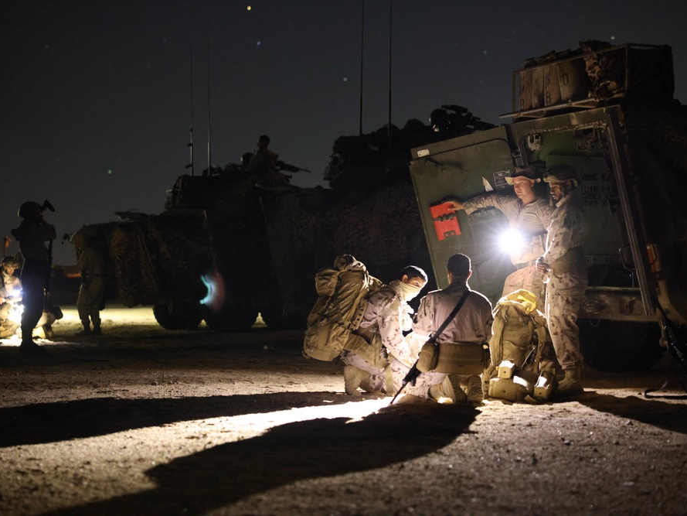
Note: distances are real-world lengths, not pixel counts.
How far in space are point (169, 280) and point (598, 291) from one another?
10897mm

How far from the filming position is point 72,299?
30713mm

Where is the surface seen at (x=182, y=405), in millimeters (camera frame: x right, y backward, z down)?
(-1315, -6551, 1208)

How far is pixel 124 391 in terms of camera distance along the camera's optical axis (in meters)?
7.48

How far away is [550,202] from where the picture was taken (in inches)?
284

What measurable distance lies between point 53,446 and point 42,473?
0.73 m

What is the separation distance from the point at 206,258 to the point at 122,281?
226 cm

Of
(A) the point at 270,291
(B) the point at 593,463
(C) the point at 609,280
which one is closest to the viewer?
(B) the point at 593,463

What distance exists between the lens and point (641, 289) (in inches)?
287

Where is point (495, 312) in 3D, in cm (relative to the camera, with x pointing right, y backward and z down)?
(131, -683, 47)

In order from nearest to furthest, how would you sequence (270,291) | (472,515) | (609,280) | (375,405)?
(472,515) < (375,405) < (609,280) < (270,291)

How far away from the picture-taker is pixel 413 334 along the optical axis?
688 centimetres

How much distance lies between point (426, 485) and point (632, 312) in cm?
477

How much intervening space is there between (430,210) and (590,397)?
3614 millimetres

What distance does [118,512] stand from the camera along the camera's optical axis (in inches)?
136

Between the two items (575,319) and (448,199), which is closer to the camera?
(575,319)

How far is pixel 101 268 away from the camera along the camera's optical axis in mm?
15164

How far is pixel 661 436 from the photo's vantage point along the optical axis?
4884 mm

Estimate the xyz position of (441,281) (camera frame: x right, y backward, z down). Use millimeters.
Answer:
(1185, -9603, 289)

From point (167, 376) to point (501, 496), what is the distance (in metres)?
5.71

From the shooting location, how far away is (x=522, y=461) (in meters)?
4.27

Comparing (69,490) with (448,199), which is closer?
(69,490)
